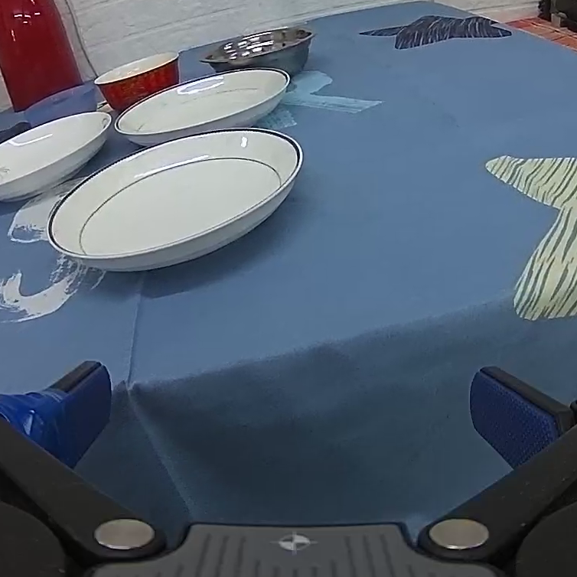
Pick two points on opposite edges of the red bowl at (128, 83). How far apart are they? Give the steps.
Physical size ≈ 9.8 cm
Edge pixels: (104, 97), (177, 60)
Size in the image = sqrt((177 - 104)^2 + (97 - 60)^2) = 82 px
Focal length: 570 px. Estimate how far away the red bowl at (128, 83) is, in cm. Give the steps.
Distance = focal length * physical size / size in the image = 570 * 9.8 / 82 = 68.1 cm
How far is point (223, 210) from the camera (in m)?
0.377
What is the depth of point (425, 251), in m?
0.304
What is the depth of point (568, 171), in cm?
34.9
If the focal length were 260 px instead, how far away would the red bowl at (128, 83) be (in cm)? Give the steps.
Distance = focal length * physical size / size in the image = 260 * 9.8 / 82 = 31.1 cm
